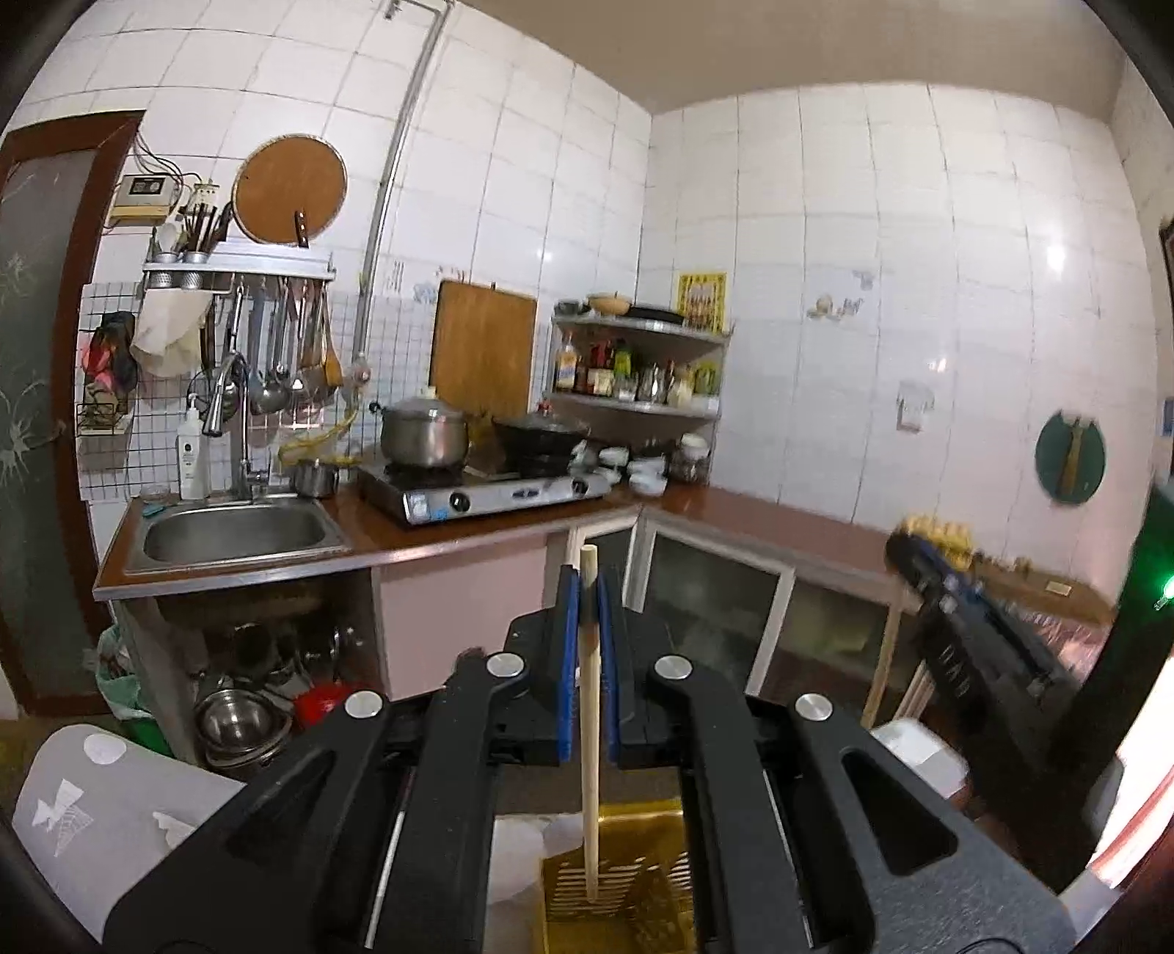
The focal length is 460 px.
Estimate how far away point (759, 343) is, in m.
1.767
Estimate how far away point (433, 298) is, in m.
1.413
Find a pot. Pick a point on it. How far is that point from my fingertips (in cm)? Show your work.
Where the fingertips would meet: at (586, 586), depth ~ 13.1 cm
Pot: at (422, 432), depth ~ 109.6 cm
Forward = object depth - fingertip depth = 109.6 - 13.1 = 96.5 cm
Right of the fingertips ~ -41.6 cm
Down from the fingertips ~ -12.4 cm
Distance = sqrt(forward**2 + right**2 + down**2) = sqrt(96.5**2 + (-41.6)**2 + (-12.4)**2) = 105.8 cm
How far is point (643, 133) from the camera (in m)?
1.965
